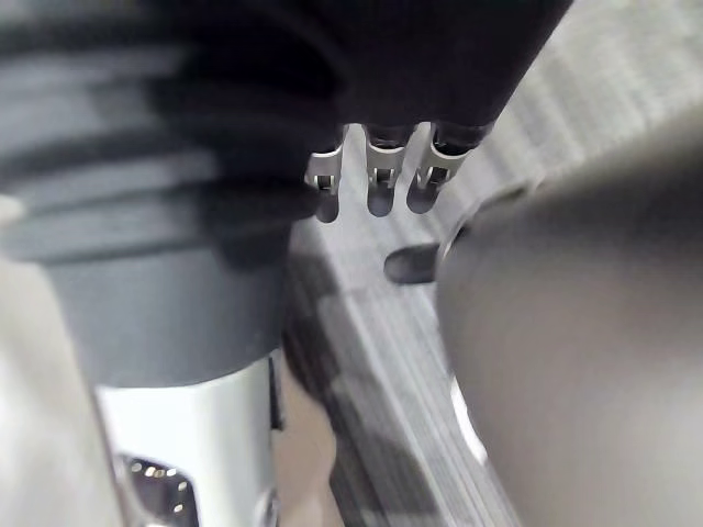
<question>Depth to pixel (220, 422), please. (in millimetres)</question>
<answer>74</answer>
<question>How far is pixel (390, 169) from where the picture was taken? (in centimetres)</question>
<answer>15.4</answer>
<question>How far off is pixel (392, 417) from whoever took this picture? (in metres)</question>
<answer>0.599</answer>
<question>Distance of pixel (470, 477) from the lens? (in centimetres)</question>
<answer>55.9</answer>
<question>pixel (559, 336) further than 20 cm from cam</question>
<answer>No.</answer>
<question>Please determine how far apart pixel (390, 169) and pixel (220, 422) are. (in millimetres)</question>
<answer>125</answer>
